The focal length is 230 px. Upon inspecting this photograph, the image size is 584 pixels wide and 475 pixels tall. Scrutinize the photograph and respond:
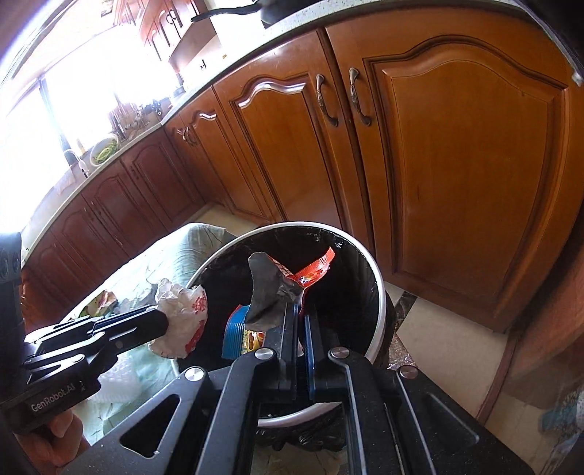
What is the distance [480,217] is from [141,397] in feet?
1.83

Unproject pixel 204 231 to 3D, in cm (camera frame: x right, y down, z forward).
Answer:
(-17.5, -3.6, 40.6)

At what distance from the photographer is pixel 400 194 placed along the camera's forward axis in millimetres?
409

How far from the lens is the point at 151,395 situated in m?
0.17

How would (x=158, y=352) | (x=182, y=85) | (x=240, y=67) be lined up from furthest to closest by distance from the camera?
(x=182, y=85) > (x=240, y=67) > (x=158, y=352)

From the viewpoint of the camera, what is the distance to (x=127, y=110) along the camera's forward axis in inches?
42.56

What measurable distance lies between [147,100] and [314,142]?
1.67m

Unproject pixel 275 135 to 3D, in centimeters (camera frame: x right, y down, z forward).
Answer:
(-5.6, -30.2, 53.5)

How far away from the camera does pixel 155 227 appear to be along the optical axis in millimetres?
1313

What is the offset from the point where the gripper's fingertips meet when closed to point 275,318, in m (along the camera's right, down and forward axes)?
(-0.013, 0.003, -0.003)

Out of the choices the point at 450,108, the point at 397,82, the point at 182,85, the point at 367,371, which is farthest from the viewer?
the point at 182,85

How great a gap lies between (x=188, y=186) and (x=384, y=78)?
4.704 ft

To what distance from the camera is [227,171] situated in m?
0.91

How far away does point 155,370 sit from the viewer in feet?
0.62

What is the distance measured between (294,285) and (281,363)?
2.09 inches

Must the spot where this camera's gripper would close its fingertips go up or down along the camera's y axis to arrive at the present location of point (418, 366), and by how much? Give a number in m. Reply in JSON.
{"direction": "down", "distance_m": 0.267}

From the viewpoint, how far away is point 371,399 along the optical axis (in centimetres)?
5.4

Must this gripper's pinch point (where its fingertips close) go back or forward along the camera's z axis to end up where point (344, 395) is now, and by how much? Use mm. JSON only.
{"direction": "back", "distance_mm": 63}

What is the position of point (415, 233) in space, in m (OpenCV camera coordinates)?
(0.261, -0.038, 0.443)

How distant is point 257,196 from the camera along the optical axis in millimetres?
866

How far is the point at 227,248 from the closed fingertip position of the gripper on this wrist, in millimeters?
146

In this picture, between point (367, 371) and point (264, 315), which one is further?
point (264, 315)

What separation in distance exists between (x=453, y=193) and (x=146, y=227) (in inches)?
62.87

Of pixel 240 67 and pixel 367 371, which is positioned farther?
pixel 240 67

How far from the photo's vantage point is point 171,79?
1.37 meters

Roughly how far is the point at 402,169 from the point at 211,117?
26.39 inches

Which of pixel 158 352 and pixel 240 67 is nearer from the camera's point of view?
pixel 158 352
